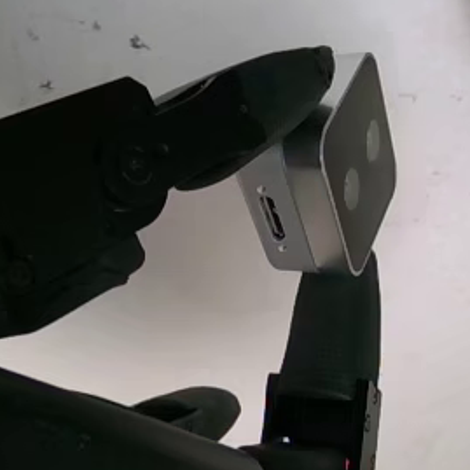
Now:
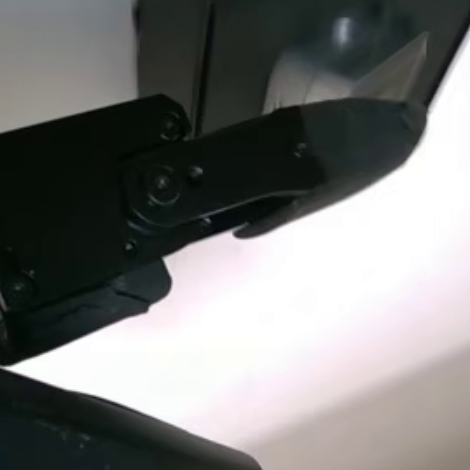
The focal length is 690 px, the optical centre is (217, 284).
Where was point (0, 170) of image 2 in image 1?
on the gripper
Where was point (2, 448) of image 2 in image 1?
on the gripper
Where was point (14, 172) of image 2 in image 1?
on the gripper
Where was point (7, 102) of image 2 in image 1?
out of view
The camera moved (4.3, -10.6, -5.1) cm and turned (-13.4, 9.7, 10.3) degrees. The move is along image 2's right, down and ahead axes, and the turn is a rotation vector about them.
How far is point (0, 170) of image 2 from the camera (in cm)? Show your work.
Match in image 1: it moves with the camera, so can't triangulate
Depth by eye: about 7.9 cm
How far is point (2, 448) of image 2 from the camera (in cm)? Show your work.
Match in image 1: it moves with the camera, so can't triangulate
Depth by eye: about 6.3 cm
